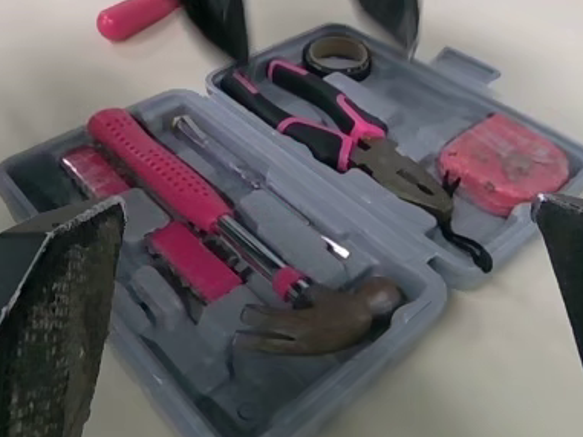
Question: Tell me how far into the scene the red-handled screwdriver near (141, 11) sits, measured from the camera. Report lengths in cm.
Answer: 40.4 cm

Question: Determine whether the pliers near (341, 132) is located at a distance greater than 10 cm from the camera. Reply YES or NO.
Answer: YES

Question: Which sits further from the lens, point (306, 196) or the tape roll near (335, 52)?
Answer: the tape roll near (335, 52)

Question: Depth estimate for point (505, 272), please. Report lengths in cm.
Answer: 26.4 cm

